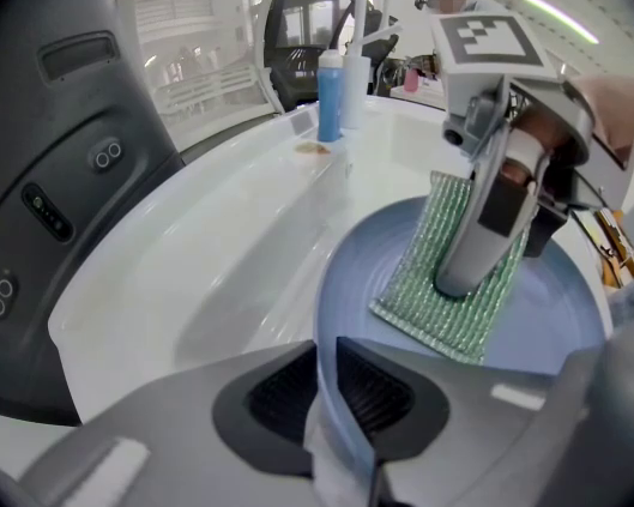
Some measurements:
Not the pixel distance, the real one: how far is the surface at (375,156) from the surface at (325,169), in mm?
218 mm.
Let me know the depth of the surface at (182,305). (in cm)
9.5 cm.
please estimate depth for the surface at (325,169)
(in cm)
18.6 cm.
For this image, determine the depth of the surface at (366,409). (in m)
0.075 m.
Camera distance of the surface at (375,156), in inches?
13.3 in.
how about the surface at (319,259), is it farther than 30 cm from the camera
Nope.
